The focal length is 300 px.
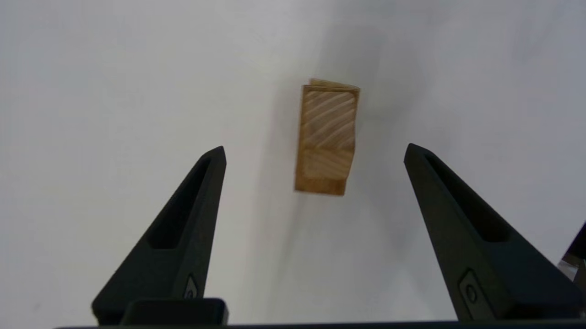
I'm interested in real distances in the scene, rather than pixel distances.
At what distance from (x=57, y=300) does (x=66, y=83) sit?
196 mm

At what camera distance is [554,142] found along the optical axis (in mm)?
197

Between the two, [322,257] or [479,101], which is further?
[322,257]

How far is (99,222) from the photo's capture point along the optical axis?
0.767ft

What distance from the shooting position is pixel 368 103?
0.638ft

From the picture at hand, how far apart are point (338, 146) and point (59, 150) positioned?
0.206 metres

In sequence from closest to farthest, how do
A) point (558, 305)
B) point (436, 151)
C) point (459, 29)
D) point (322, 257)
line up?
point (558, 305), point (459, 29), point (436, 151), point (322, 257)

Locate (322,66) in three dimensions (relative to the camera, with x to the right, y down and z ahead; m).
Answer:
(0.016, -0.065, 0.189)

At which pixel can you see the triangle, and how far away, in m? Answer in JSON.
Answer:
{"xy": [328, 130], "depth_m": 0.151}

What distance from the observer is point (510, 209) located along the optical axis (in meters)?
0.213

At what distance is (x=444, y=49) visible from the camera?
0.597ft

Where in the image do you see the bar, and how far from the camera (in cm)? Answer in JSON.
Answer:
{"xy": [320, 184], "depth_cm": 16.6}

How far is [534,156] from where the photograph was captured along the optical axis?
7.88 inches

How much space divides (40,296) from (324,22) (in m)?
0.331

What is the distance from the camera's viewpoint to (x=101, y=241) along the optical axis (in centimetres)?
23.9

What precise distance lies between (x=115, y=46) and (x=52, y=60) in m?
0.045

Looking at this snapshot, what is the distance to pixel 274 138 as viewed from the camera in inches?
8.08

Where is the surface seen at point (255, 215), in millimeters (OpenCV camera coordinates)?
(-32, 36, 225)

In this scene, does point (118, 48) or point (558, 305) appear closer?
point (558, 305)
